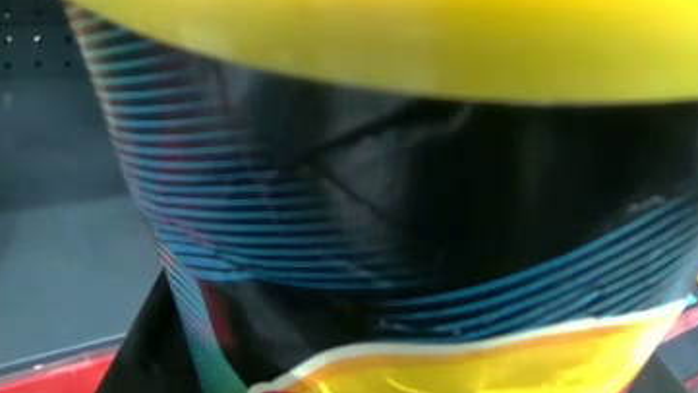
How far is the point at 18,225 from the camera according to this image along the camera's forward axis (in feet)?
1.352

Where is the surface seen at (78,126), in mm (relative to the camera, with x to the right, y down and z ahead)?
(-217, -56, 495)

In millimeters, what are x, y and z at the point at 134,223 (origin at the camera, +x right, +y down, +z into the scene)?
(-154, 19, 444)

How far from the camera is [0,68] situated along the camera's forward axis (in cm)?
50.8

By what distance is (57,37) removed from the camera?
1.701ft

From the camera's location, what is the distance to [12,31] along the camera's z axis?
1.641 feet

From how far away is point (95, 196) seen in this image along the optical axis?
1.481ft

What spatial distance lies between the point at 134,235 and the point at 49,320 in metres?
0.087

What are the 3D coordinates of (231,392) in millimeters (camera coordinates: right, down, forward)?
(-13, 22, 69)

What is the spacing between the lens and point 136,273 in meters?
0.414

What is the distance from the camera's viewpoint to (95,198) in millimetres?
450

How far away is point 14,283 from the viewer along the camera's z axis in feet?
1.248

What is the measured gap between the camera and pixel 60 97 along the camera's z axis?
51.1 centimetres
